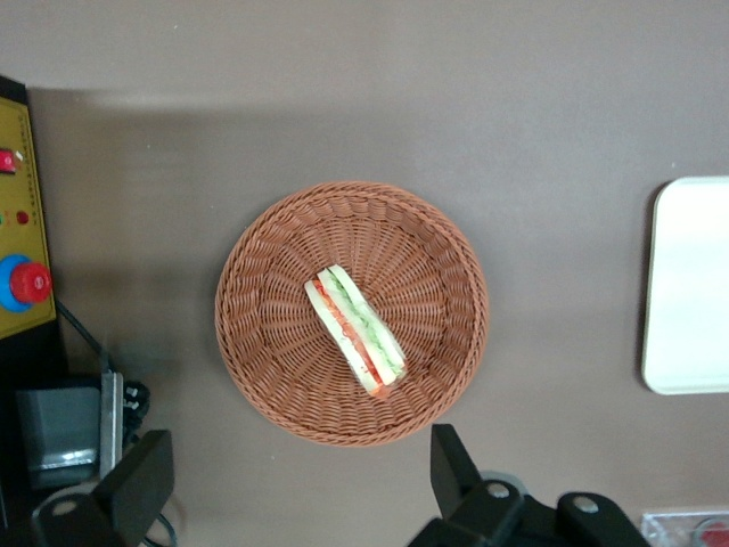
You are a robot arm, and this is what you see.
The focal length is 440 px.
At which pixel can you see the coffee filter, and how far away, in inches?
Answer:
I'd need a view that shows the coffee filter, and this one doesn't.
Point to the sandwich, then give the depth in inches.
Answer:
(x=354, y=331), 17.5 inches
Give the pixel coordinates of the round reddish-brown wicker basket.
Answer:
(x=268, y=367)
